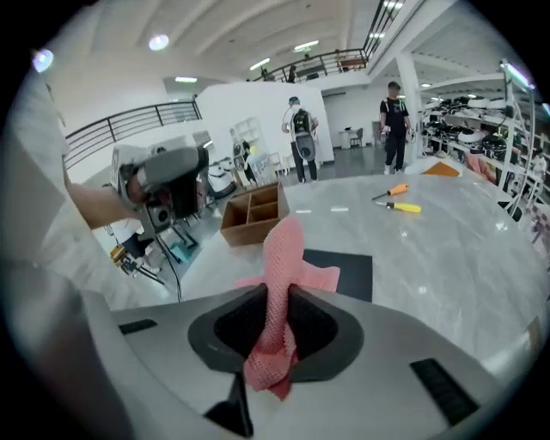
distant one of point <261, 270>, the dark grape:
no dark grape in this image
point <269, 131> distance from point <229, 115>:
4.6 ft
point <221, 191> z-depth:
11.9 ft
cloth pixel:
<278, 259>
